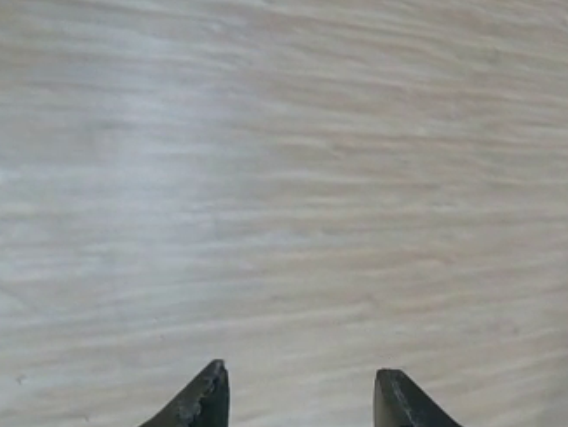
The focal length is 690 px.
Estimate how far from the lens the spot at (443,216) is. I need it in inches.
14.3 in
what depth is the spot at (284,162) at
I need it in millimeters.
298 mm
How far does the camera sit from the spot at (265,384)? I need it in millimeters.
341 mm
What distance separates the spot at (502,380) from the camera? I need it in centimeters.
45.9 cm
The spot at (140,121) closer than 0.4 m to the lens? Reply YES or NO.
YES
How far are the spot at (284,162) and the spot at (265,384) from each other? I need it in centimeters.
11.6 cm
